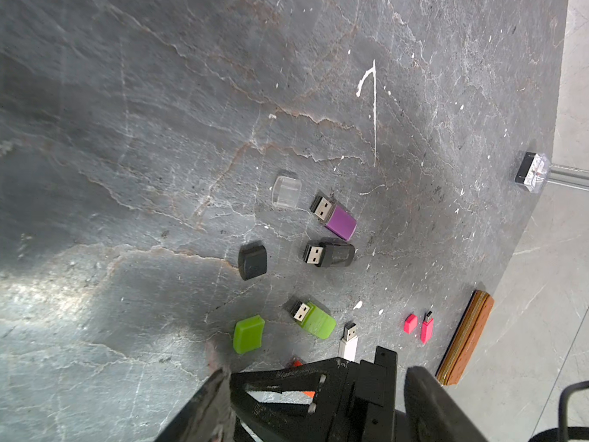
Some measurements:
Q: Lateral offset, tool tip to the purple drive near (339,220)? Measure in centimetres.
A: right by 1.4 centimetres
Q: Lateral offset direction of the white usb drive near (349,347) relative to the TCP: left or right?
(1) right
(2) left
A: 1
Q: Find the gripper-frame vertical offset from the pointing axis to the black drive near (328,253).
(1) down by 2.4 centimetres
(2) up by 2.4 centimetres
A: 1
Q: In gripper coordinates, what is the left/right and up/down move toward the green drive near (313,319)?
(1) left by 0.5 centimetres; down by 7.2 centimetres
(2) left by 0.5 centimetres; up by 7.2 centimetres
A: 1
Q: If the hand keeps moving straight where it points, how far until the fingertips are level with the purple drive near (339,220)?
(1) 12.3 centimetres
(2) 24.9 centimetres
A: 1
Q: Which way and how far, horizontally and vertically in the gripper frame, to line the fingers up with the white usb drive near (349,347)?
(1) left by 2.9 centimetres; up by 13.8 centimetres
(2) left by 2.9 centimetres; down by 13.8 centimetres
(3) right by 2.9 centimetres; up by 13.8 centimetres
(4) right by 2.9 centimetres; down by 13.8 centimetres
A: 4
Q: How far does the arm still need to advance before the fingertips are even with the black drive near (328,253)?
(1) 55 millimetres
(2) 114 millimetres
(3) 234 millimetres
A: 2
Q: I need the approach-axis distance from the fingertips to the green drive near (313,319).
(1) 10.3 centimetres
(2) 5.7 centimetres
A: 1
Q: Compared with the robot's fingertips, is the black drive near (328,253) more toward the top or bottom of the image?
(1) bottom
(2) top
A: 2
